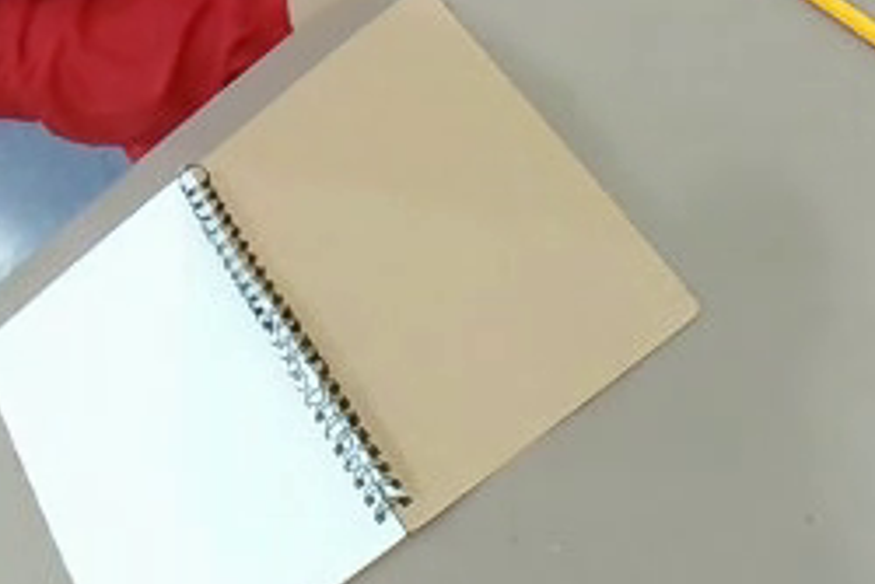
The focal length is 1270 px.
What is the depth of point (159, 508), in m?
0.519
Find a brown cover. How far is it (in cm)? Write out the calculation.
Location: (449, 239)
Edges: (320, 345), (563, 145)
Span in pixels = sqrt((563 - 320)^2 + (345 - 145)^2) = 315 px
Physical span ≈ 12.9 cm
Depth = focal length * physical span / span in pixels = 1270 * 12.9 / 315 = 52.0 cm
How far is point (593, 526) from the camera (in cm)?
46.0
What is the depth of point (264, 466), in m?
0.508
